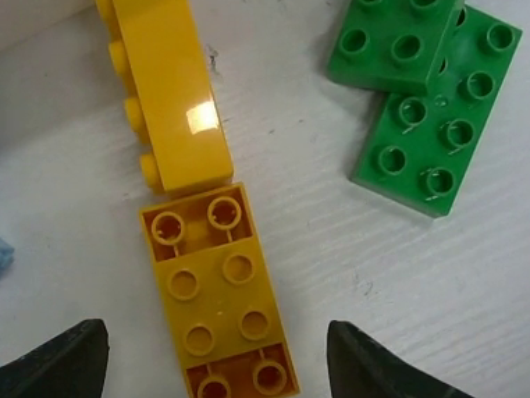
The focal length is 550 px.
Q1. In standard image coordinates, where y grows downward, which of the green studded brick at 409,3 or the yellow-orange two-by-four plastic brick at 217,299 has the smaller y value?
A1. the green studded brick

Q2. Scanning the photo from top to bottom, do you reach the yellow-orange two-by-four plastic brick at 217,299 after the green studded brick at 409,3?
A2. yes

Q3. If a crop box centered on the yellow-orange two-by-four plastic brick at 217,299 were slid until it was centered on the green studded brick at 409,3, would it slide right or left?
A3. right

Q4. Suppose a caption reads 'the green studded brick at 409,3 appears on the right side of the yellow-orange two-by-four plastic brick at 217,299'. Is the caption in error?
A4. no

